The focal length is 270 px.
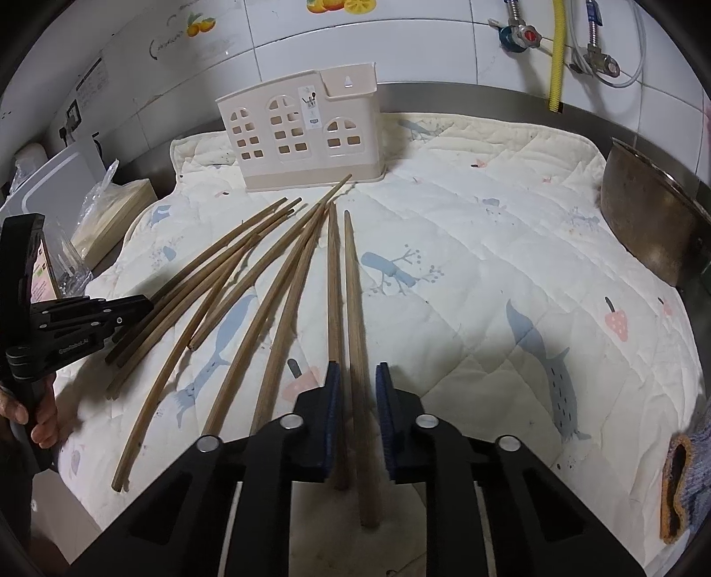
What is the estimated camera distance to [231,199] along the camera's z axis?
33.2cm

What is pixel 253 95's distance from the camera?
22.7cm

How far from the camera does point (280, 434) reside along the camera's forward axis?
70 millimetres

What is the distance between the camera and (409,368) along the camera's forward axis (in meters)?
0.14

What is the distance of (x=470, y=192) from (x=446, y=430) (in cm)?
25.9

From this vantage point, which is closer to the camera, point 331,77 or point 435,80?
point 331,77

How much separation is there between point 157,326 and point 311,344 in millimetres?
140

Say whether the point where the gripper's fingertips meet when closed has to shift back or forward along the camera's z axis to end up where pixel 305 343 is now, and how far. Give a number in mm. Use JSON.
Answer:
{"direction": "forward", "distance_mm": 28}

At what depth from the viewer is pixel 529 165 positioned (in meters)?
0.29

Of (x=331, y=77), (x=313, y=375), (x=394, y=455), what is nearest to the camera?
(x=394, y=455)

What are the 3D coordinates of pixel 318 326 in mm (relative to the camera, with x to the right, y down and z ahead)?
(-22, 15, 164)

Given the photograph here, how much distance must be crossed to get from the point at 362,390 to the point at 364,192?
0.22 meters

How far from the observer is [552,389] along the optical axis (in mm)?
110

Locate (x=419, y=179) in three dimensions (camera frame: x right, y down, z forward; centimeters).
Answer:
(7.5, -14.4, 29.0)

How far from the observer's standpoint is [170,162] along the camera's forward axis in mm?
416

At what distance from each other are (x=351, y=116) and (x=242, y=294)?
211mm

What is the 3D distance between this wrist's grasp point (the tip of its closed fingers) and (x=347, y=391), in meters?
0.01

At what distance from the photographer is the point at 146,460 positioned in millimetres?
109

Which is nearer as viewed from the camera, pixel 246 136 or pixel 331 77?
pixel 331 77

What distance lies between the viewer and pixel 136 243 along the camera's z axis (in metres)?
0.31

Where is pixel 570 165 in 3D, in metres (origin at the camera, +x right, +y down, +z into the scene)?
(0.317, -0.200, 0.268)

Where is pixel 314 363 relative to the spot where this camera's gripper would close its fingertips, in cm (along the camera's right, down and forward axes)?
(-2.3, -0.3, 1.7)

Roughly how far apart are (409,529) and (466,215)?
0.786 feet

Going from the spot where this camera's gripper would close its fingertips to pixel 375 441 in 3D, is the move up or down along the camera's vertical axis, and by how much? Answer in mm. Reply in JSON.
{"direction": "down", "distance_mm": 27}

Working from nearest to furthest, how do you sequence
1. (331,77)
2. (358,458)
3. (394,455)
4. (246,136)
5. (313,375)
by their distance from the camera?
(394,455) → (358,458) → (313,375) → (331,77) → (246,136)

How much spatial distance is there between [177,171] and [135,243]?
202 mm

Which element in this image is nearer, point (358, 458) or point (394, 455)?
point (394, 455)
